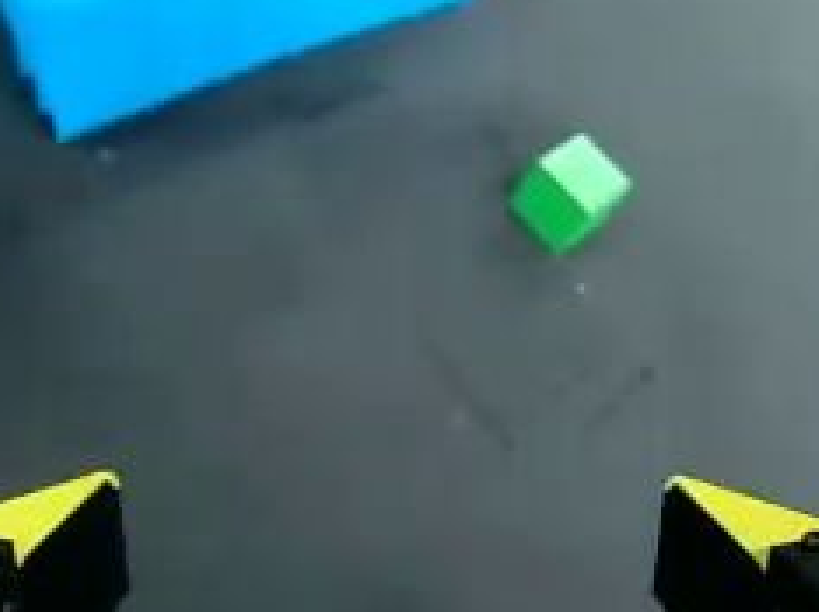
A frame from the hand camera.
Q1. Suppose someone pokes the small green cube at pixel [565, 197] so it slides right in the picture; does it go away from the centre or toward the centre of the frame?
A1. away from the centre

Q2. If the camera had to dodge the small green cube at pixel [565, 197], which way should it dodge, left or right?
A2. left

